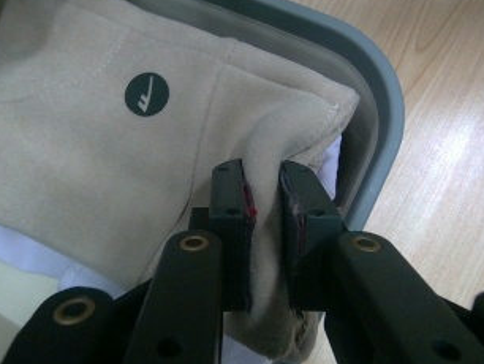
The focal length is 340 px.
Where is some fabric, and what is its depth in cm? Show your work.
Location: (29, 143)
Edge pixels: (77, 260), (186, 28)
Span in the image = √((186 - 77)² + (260 - 28)²) = 256 px
Actual span ≈ 9.9 cm
Depth = focal length · actual span / span in the image = 340 · 9.9 / 256 = 13.1 cm
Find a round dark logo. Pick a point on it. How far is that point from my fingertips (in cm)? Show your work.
Where the fingertips would meet: at (257, 201), depth ≈ 11.4 cm
Round dark logo: at (147, 92), depth ≈ 13.2 cm
Ahead = object depth - fingertip depth = 13.2 - 11.4 = 1.8 cm
Right of the fingertips ≈ -4.0 cm
Down from the fingertips ≈ -4.1 cm
Straight-line distance = √(ahead² + right² + down²) = √(1.8² + (-4.0)² + (-4.1)²) = 6.0 cm
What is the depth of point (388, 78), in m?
0.115
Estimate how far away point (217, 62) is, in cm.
13.3
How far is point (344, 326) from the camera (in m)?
0.068
